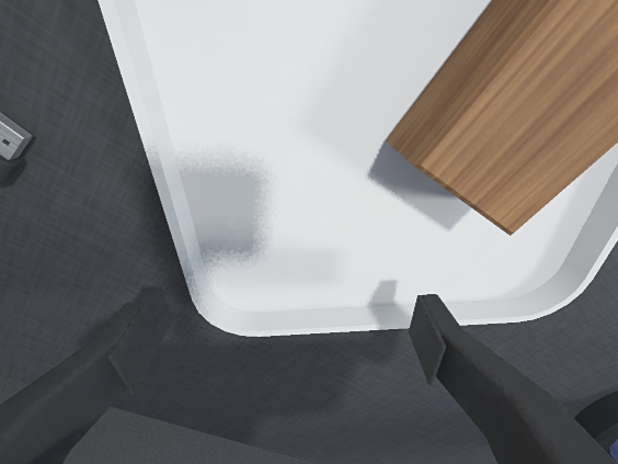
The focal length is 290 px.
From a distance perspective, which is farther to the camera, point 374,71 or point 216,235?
point 216,235

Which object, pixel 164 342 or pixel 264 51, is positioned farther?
pixel 164 342

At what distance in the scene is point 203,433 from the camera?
1.95 metres

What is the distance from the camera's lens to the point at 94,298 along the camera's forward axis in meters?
0.15

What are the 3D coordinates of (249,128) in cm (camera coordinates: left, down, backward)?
(2.2, -3.8, -10.7)

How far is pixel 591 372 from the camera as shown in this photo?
0.685 ft

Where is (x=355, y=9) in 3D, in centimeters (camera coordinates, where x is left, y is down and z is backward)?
(-1.5, -7.0, -9.0)

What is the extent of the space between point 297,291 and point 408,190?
74 mm

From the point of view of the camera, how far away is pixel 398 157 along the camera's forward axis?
11.6 centimetres

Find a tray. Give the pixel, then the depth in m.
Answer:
(312, 160), 0.115 m

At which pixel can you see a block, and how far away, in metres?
(539, 88), 0.075 metres

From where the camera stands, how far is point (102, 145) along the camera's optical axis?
0.11 meters

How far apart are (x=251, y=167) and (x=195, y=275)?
5.4cm

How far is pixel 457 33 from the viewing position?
0.10m

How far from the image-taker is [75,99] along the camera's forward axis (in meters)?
0.10

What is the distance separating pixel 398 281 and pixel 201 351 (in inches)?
4.89

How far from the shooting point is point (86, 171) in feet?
0.38

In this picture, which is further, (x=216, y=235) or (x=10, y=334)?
(x=10, y=334)

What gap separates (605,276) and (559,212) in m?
0.07
